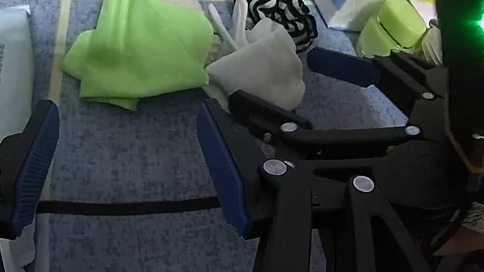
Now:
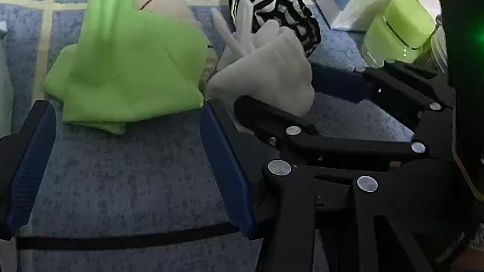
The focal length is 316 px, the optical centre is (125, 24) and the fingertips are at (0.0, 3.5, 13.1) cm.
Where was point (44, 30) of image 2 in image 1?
[63, 16]
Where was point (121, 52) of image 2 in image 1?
[135, 36]
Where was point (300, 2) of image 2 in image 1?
[299, 0]
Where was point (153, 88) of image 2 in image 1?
[164, 68]
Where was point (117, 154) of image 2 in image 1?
[129, 128]
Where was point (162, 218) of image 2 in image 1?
[170, 187]
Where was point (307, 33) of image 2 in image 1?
[305, 28]
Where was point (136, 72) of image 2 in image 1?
[149, 53]
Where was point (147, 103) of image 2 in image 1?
[159, 80]
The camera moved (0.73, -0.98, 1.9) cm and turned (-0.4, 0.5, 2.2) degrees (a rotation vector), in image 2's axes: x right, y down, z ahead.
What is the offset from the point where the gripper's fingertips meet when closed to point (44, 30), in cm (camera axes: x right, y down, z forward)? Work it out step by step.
In image 1: (63, 16)
Lens distortion: small
Without the rotation = (63, 16) rotated by (0.4, -0.5, -2.2) degrees = (60, 16)
Parallax in x = 60 - 44 = 16 px
Pixels from centre = 60 - 125 = -65 px
Depth = (focal length × move right - pixels from centre × move ahead) / parallax = (316 × 0.73 - (-65) × 1.9) / 16 = (230.68 - (-123.5)) / 16 = 354.18 / 16 = 22.1 cm
Right of the camera = (x - centre x) × depth / focal length = (44 - 125) × 22.1 / 316 = -5.7 cm
Down from the camera = (y - centre y) × depth / focal length = (30 - 24) × 22.1 / 316 = 0.4 cm
Offset = (right, down, depth) - fingertips = (-5.7, 0.4, 22.1) - (0.0, 3.5, 13.1) = (-5.7, -3.1, 9.0) cm
Between the fingers? no
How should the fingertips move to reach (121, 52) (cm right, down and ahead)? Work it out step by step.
In image 1: (135, 36)
Lens distortion: small
Without the rotation = (135, 36) rotated by (0.4, -0.5, -2.2) degrees = (133, 33)
Parallax in y = 33 - 52 = -19 px
Pixels from centre = 33 - 24 = 9 px
Depth = (focal length × move down - pixels from centre × move ahead) / parallax = (316 × (-0.98) - 9 × 1.9) / (-19) = (-309.68 - 17.1) / (-19) = -326.78 / (-19) = 17.2 cm
Right of the camera = (x - centre x) × depth / focal length = (121 - 125) × 17.2 / 316 = -0.2 cm
Down from the camera = (y - centre y) × depth / focal length = (52 - 24) × 17.2 / 316 = 1.5 cm
Offset = (right, down, depth) - fingertips = (-0.2, 1.5, 17.2) - (0.0, 3.5, 13.1) = (-0.2, -2.0, 4.1) cm
Between the fingers? no
